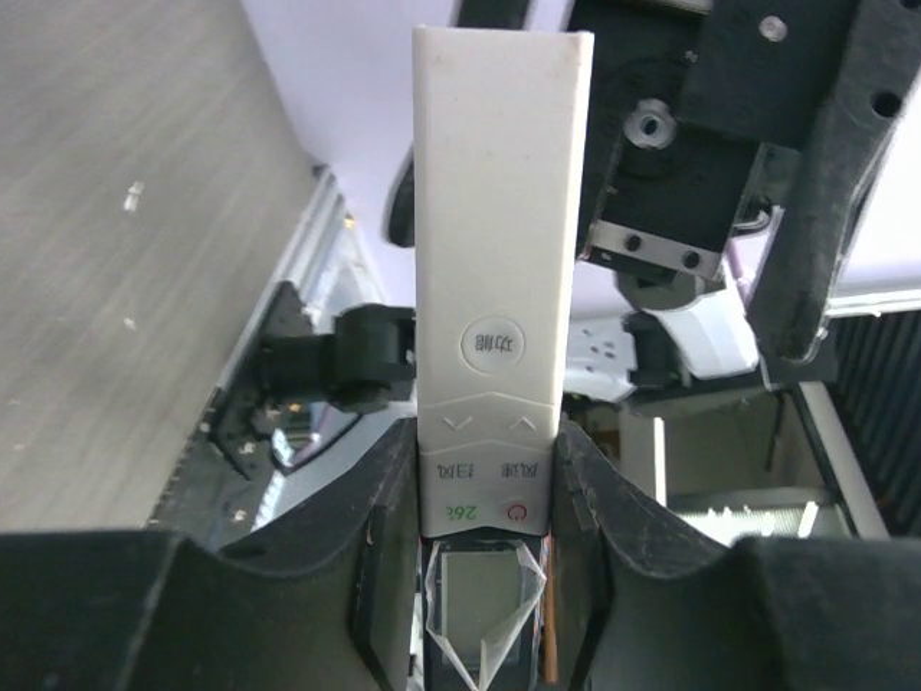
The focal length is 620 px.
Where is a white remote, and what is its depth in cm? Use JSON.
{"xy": [502, 79], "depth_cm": 10.1}
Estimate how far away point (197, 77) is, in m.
0.52
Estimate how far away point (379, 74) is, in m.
0.67
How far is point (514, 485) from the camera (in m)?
0.13
